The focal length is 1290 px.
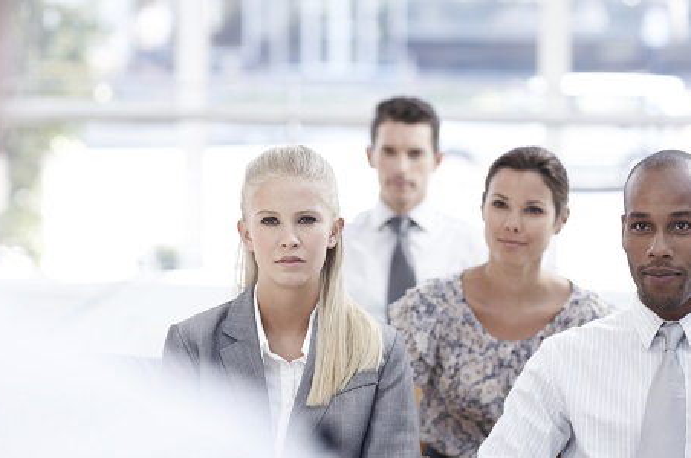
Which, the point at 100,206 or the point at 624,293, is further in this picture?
the point at 100,206

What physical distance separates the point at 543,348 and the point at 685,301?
0.92 feet

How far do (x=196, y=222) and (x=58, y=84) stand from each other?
1.85 m

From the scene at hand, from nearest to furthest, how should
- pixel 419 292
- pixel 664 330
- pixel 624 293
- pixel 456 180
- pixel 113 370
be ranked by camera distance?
pixel 113 370 < pixel 664 330 < pixel 419 292 < pixel 624 293 < pixel 456 180

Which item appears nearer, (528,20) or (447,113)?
(447,113)

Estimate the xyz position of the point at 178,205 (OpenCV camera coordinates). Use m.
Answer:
(-0.78, -0.11, 5.99)

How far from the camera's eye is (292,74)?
863 centimetres

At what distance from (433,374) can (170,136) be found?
3.33m

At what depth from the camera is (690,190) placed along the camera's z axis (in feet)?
8.16

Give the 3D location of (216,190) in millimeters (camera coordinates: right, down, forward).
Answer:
(-600, -181, 5969)

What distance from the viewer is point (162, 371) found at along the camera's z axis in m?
0.69

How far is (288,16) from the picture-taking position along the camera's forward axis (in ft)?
27.0

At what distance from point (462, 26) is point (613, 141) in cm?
281

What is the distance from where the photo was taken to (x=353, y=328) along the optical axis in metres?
2.48

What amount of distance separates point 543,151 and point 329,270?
2.87ft

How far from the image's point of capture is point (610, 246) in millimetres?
5303

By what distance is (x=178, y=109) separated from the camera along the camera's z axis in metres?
5.54

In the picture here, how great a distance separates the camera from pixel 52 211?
652 cm

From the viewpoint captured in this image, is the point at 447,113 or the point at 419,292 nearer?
the point at 419,292

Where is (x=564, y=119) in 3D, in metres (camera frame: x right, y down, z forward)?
(0.86, -0.43, 5.10)

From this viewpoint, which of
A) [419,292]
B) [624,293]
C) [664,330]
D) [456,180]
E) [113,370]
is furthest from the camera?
[456,180]

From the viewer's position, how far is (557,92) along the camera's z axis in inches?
244

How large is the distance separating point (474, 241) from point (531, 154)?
2.22 ft
